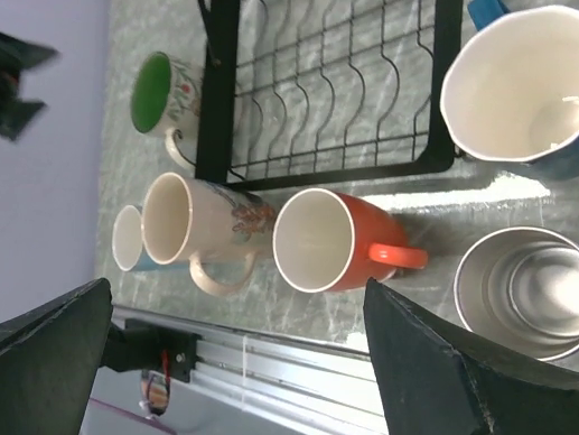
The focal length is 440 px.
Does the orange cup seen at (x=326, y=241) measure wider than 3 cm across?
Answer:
yes
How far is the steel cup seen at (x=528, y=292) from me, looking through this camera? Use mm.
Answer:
303 mm
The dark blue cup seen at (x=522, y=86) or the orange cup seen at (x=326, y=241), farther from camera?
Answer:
the orange cup
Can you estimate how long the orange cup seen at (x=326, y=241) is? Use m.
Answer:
0.113 m
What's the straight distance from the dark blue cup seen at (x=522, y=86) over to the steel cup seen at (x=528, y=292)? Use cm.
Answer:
13.9 cm
